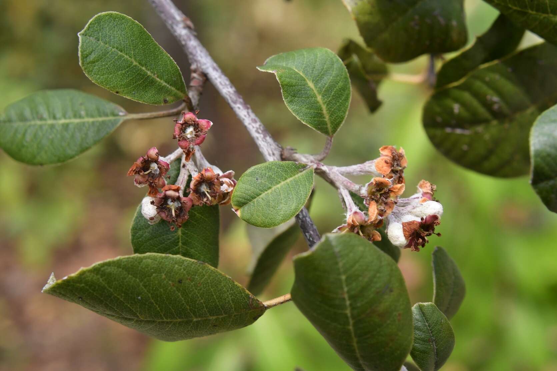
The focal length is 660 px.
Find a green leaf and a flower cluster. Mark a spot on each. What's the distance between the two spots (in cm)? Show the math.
Green leaf: pixel (161, 296), depth ≈ 16.0 cm
Flower cluster: pixel (174, 194), depth ≈ 16.9 cm
Offset across the image ≈ 2.4 cm
Depth offset = 16.9 − 16.0 = 0.9 cm
Total distance = √(offset across the image² + depth offset²) = √(2.4² + 0.9²) = 2.6 cm
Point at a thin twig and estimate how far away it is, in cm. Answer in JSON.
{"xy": [323, 171], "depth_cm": 17.6}
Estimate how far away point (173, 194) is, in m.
0.169
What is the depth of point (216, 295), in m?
0.163
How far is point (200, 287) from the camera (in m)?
0.161
